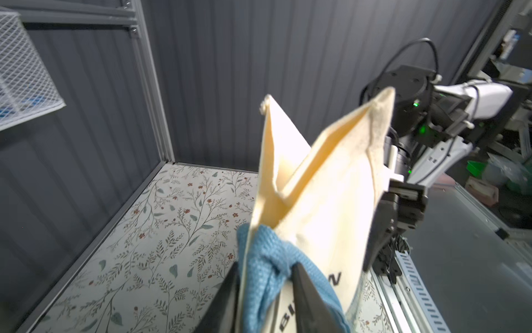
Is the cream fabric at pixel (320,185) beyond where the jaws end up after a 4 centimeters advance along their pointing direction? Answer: No.
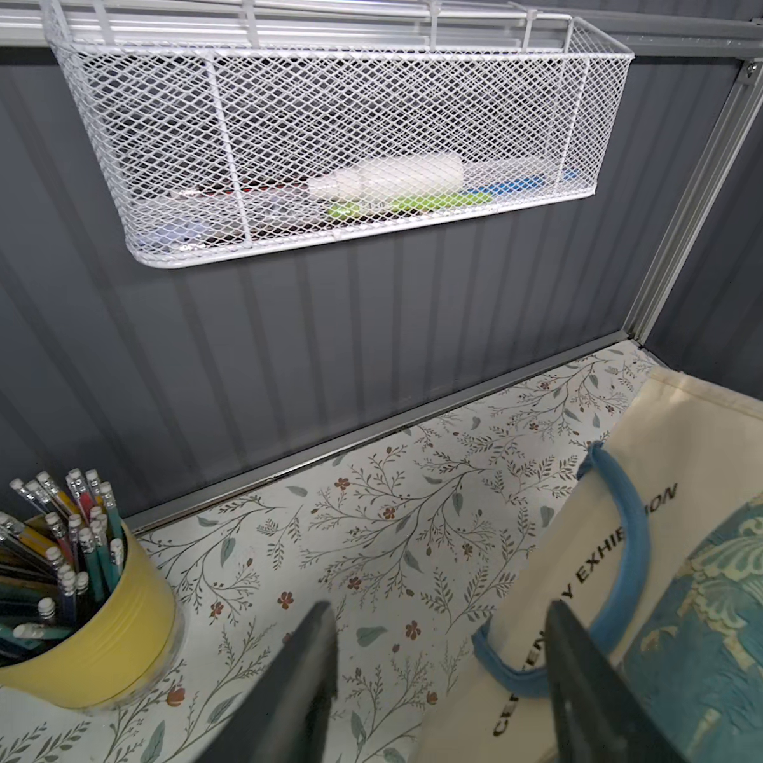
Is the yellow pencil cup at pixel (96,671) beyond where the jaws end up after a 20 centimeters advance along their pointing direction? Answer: No.
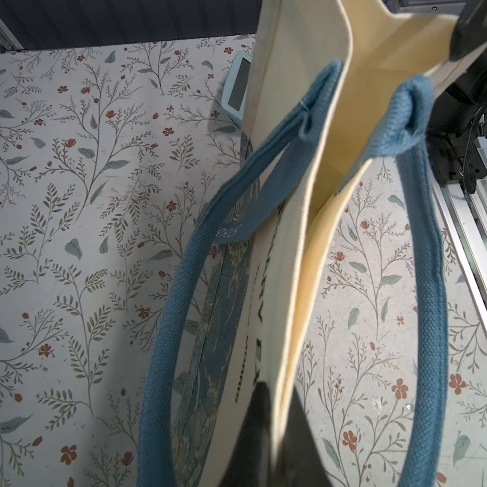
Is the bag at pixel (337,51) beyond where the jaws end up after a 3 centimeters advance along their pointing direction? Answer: Yes.
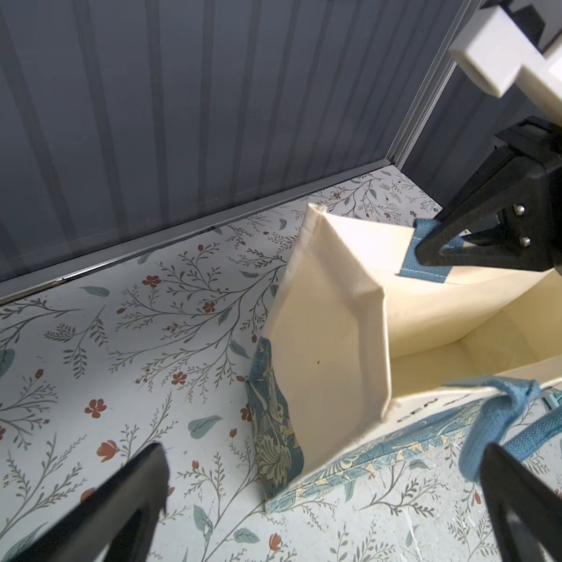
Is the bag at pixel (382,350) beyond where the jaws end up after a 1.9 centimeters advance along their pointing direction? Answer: Yes.
